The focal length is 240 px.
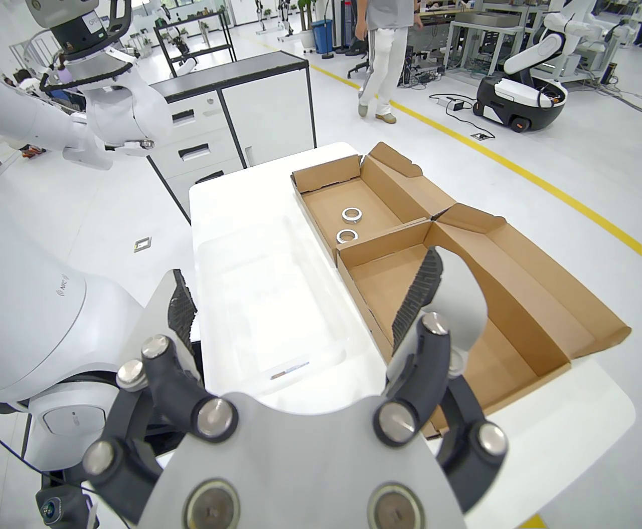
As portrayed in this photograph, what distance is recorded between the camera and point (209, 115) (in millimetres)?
960

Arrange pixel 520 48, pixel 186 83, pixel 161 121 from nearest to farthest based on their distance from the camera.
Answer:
1. pixel 161 121
2. pixel 186 83
3. pixel 520 48

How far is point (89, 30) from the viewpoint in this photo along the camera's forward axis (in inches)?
9.89

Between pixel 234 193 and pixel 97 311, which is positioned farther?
pixel 234 193

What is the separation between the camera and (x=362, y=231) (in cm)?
58.7

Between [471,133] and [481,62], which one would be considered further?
[481,62]

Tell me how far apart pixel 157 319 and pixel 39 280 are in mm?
404

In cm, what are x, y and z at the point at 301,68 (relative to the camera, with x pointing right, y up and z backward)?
(-3.5, 74.5, -94.8)

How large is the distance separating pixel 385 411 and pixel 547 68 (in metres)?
4.382

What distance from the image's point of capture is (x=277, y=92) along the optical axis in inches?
38.54

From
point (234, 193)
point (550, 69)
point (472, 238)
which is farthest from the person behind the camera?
point (550, 69)

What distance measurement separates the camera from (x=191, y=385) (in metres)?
0.064

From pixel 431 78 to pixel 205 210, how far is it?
151.78 inches

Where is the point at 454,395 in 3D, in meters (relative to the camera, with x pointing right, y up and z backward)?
(0.045, -0.044, -0.071)

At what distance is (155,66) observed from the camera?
397.4 cm

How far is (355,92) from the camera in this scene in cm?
306.7

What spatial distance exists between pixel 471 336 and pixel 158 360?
9.8 centimetres

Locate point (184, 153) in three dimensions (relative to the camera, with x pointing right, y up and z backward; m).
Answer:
(-0.540, 0.432, -1.035)

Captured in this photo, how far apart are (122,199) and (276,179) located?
2.081 meters

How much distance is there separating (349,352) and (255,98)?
1018mm

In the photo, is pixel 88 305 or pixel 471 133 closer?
pixel 88 305

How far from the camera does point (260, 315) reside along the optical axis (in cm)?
47.2

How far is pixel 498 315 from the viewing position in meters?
0.392
